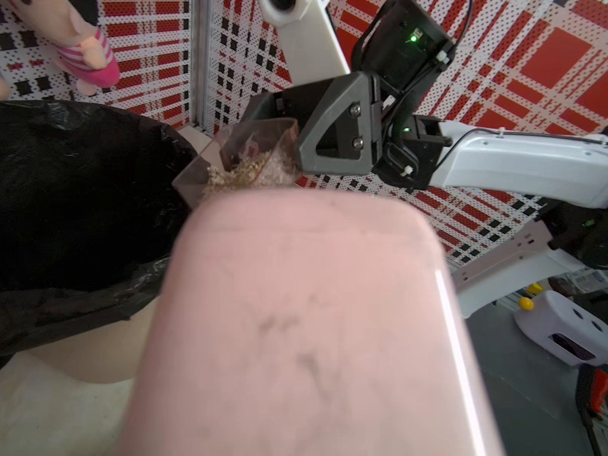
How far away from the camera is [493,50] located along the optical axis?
489 millimetres

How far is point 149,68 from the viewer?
0.60 meters

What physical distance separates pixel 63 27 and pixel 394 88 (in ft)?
1.43

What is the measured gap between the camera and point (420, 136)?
27.1 cm

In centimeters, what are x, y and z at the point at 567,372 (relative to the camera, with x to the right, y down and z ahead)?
(68.7, 35.3, 68.5)

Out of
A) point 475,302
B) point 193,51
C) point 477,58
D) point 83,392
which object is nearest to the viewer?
point 83,392

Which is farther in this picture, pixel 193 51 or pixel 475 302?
pixel 193 51

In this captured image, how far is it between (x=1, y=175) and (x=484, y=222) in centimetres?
91.2

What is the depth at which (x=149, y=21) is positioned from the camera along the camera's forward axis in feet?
1.79

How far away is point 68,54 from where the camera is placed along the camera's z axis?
0.37m

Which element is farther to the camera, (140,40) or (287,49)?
(140,40)

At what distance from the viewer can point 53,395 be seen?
33.8 centimetres

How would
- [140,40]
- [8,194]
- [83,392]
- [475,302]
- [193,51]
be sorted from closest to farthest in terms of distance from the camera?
[8,194] < [83,392] < [475,302] < [140,40] < [193,51]

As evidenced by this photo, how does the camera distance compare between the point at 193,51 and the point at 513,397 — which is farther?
the point at 193,51

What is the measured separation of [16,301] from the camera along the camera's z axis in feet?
0.49

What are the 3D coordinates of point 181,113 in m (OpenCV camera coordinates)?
(-0.372, -0.326, 0.763)

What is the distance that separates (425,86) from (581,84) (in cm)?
46.9

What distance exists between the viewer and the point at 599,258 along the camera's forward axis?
305 mm

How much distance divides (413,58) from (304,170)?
172mm

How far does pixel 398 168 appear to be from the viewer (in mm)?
281

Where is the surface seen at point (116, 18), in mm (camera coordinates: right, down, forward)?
(-366, -382, 485)

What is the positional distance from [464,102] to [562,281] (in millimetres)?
656

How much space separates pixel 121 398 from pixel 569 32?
0.90m
